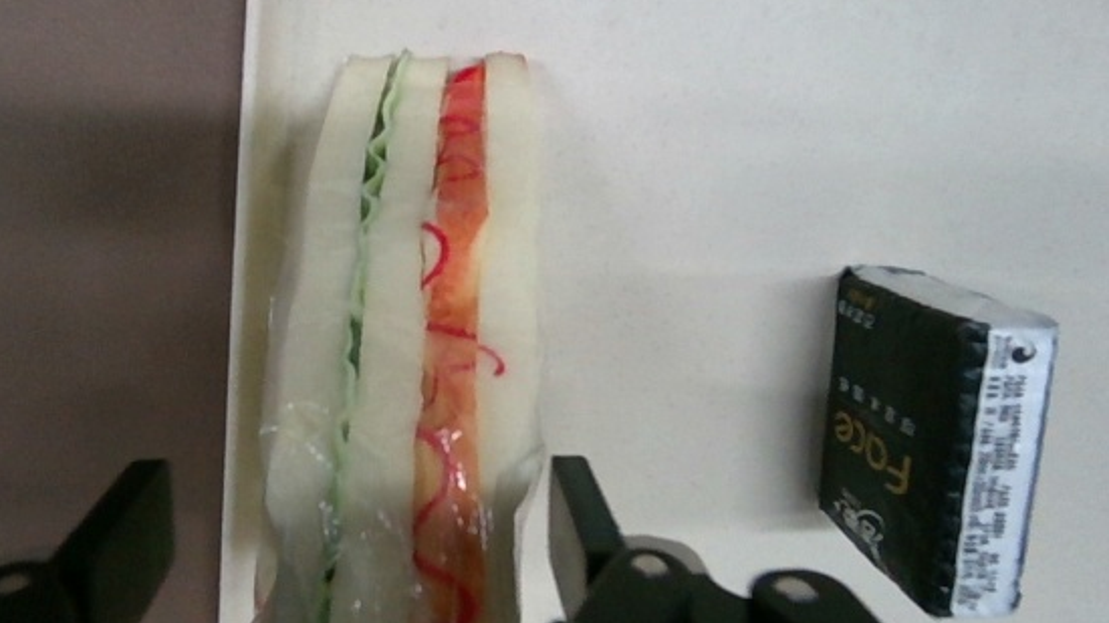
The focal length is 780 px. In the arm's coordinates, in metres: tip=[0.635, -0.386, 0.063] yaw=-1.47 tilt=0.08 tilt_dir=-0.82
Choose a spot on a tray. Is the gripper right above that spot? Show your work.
Tray: at (811, 69)
Where the gripper would land: (411, 472)
Gap right in the image: about 0.114 m
Gap up in the image: about 0.088 m
Image right, in the arm's axes = (cos(yaw), sin(yaw)) = (cos(-1.47), sin(-1.47)) = (0.101, -0.995)
Image up, in the arm's axes = (-sin(yaw), cos(yaw)) = (0.995, 0.101)
Move = gap right * image right + gap up * image up = 0.114 * (0.101, -0.995) + 0.088 * (0.995, 0.101) = (0.099, -0.105) m
New position = tip + move = (0.635, -0.386) + (0.099, -0.105) = (0.734, -0.491) m
Length of the move = sqrt(0.099^2 + (-0.105)^2) = 0.144 m
Lined up (within 0.02 m)? 0.144 >= 0.02, so no
